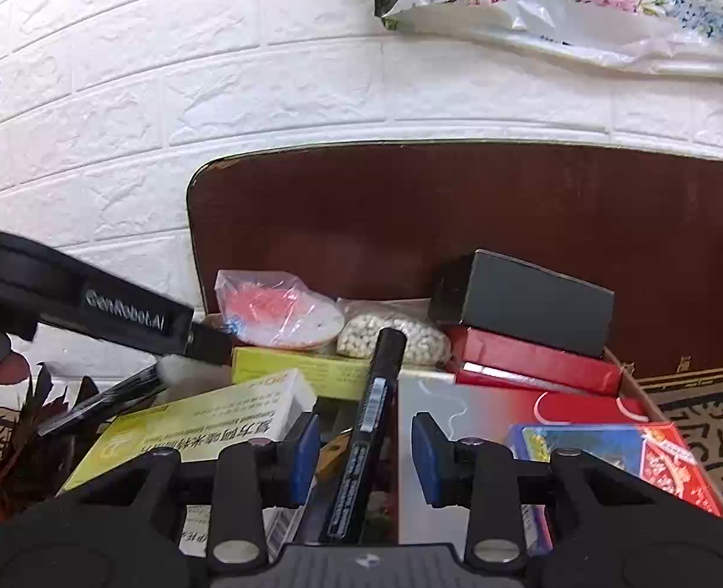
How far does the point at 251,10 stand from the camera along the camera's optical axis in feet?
1.033

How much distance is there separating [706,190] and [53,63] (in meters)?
0.652

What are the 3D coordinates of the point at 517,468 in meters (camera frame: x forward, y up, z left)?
(0.086, -0.037, -0.033)

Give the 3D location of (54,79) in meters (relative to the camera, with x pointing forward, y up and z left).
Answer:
(0.328, 0.220, 0.308)

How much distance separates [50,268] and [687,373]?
525 mm

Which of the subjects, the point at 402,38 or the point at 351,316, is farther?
the point at 402,38

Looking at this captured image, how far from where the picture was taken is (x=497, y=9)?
0.275 metres

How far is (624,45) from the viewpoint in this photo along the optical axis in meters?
0.286

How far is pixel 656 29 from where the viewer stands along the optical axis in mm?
269

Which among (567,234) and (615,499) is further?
(567,234)

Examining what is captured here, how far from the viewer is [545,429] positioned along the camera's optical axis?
0.161 meters

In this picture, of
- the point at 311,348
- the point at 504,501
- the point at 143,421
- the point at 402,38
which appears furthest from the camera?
the point at 402,38

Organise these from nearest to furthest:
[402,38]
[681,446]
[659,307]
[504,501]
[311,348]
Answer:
[504,501]
[681,446]
[311,348]
[402,38]
[659,307]

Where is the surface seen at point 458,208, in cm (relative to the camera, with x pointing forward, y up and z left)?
(34.7, 6.9, -7.8)

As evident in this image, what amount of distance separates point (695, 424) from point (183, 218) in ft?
1.682

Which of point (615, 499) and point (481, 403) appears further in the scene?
point (481, 403)

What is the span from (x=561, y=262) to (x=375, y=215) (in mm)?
164

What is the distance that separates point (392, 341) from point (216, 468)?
0.155 metres

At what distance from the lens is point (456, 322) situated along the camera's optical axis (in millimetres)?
253

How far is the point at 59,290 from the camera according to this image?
4.30 inches

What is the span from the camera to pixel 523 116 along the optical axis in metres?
0.339

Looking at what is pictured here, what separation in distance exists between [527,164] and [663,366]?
0.842 ft

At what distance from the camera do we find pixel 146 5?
0.309m
